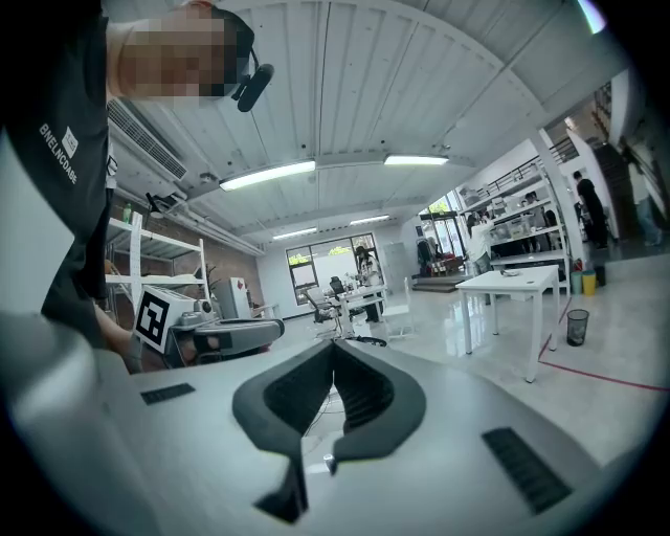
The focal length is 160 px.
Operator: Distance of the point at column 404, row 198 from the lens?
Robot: 4.11m
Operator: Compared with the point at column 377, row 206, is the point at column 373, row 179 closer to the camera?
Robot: Yes
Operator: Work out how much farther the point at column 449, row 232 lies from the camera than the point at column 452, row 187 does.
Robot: 1.55m
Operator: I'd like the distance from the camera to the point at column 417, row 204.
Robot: 4.13m
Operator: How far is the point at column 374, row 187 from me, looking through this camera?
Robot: 3.28m
